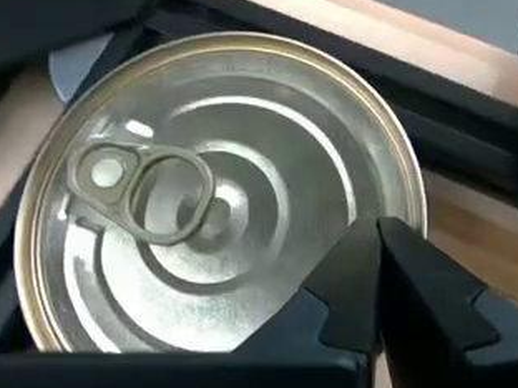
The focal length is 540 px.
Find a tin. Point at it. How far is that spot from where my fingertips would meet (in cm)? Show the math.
Where the fingertips would meet: at (381, 246), depth ≈ 11.0 cm
Tin: at (231, 148), depth ≈ 12.1 cm
Forward = object depth - fingertip depth = 12.1 - 11.0 = 1.1 cm
Right of the fingertips ≈ -3.3 cm
Down from the fingertips ≈ -2.0 cm
Distance = sqrt(forward^2 + right^2 + down^2) = sqrt(1.1^2 + (-3.3)^2 + (-2.0)^2) = 4.0 cm
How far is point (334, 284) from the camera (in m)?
0.075
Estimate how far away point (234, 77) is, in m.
0.124
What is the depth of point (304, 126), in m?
0.122
